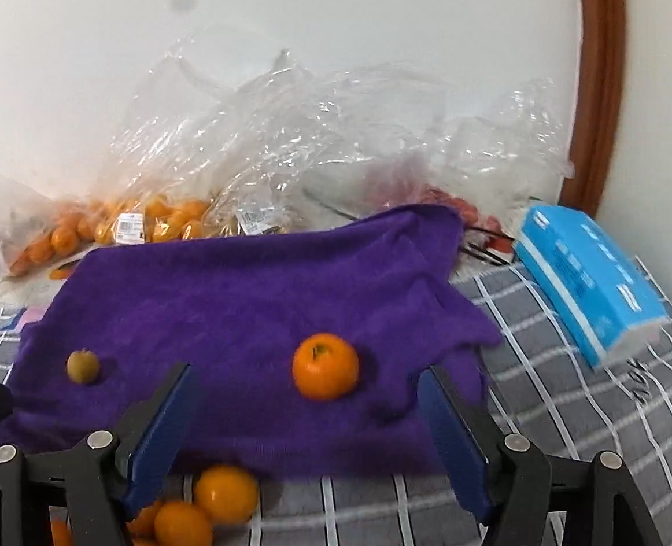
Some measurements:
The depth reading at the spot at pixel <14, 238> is 0.290m.
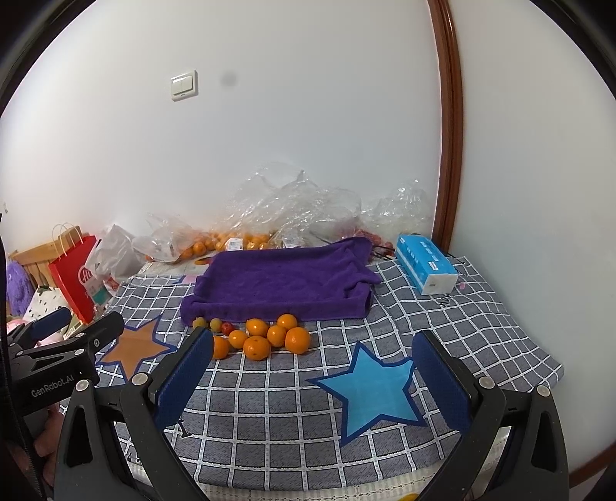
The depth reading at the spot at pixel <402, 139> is 0.599m.
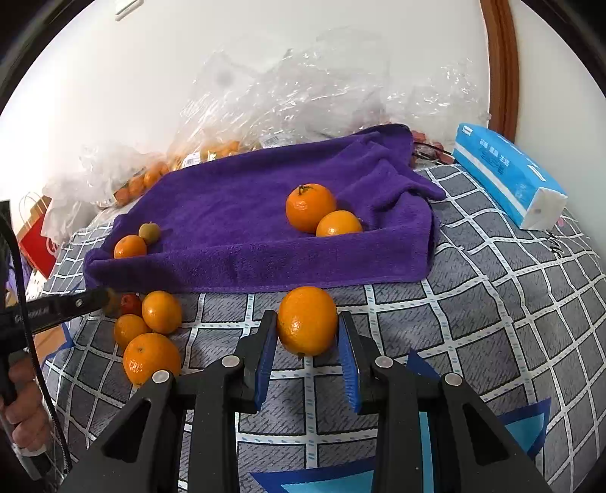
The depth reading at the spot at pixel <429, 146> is 0.285m.
